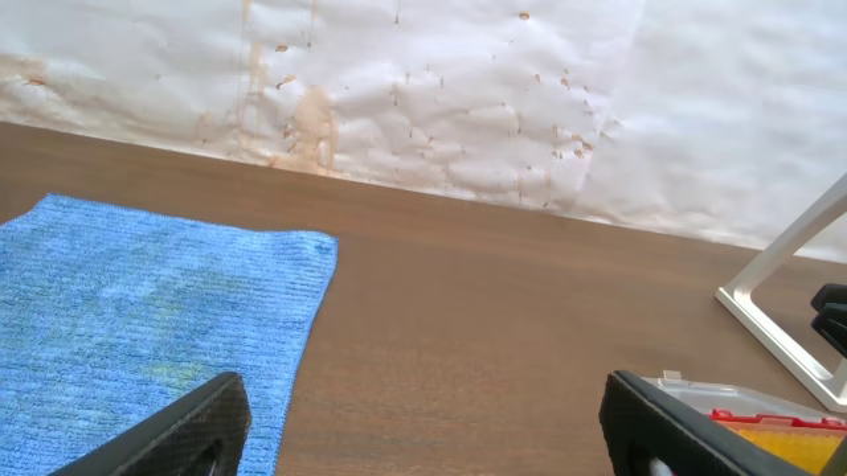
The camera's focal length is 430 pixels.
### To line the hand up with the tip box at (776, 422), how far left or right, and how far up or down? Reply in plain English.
Before approaching the tip box, the arm must first move 23.0 centimeters right and 15.9 centimeters down.

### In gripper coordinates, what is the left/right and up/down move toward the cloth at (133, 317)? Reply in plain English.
The alignment correction needed for the cloth at (133, 317) in the tool frame is 21.5 centimeters left and 11.4 centimeters down.

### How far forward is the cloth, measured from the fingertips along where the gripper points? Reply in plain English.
The cloth lies ahead of the gripper tips, along the gripper axis, by 16.6 centimeters.

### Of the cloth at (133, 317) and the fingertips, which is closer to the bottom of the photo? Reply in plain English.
The fingertips are closer to the bottom edge than the cloth at (133, 317).

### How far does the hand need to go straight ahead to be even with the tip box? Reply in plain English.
To be level with the tip box, the gripper must still advance 14.1 centimeters.

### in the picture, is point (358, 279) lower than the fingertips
No.

